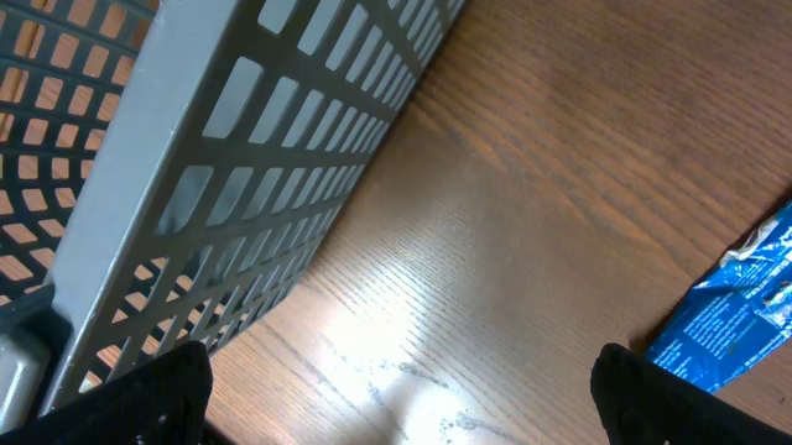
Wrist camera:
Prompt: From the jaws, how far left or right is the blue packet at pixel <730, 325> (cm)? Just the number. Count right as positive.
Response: 23

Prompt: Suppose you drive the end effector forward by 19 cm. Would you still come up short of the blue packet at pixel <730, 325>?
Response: no

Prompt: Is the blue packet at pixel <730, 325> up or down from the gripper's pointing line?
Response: down

